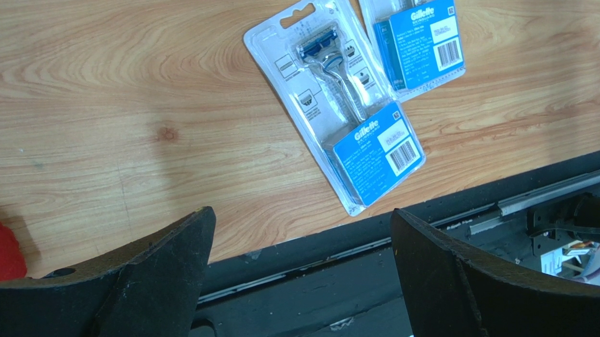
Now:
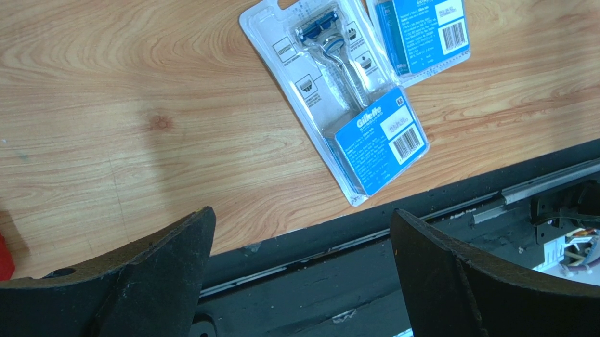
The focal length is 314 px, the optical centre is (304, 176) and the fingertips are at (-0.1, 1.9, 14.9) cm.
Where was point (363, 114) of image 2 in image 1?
[361, 128]
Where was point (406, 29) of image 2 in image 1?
[402, 47]
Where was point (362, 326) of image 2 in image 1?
[359, 334]
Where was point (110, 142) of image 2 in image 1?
[119, 152]
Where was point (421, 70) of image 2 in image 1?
[417, 85]
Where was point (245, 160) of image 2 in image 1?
[247, 170]
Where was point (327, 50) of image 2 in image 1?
[326, 67]
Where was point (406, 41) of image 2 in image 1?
[402, 58]
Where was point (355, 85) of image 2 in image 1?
[353, 100]
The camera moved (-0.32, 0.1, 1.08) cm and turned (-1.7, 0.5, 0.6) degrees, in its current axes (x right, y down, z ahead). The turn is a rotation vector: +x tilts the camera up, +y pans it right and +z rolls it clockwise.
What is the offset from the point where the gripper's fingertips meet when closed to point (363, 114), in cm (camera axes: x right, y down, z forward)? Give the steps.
In image 1: (361, 128)
Lens distortion: small
Without the rotation = (361, 128) rotated by (1.7, -0.5, -0.6) degrees = (358, 118)
Parallax in x = 358 − 363 = -5 px, too small to triangulate
Estimated depth ≈ 27.1 cm
Right of the camera = (x − centre x) × depth ÷ focal length = (363 − 304) × 27.1 ÷ 314 = 5.1 cm
Down from the camera = (y − centre y) × depth ÷ focal length = (114 − 176) × 27.1 ÷ 314 = -5.4 cm
From the fingertips = (right, down, depth) − fingertips = (5.1, -5.4, 27.1) − (-0.1, 1.9, 14.9) = (5.2, -7.3, 12.2) cm
Between the fingers? no
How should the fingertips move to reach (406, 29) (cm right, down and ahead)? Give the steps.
In image 1: (402, 47)
Lens distortion: small
Without the rotation = (402, 47) rotated by (1.7, -0.5, -0.6) degrees = (399, 35)
Parallax in x = 399 − 406 = -7 px, too small to triangulate
Estimated depth ≈ 27.4 cm
Right of the camera ≈ 9.0 cm
Down from the camera ≈ -13.0 cm
From the fingertips = (right, down, depth) − fingertips = (9.0, -13.0, 27.4) − (-0.1, 1.9, 14.9) = (9.1, -14.9, 12.5) cm
Between the fingers? no
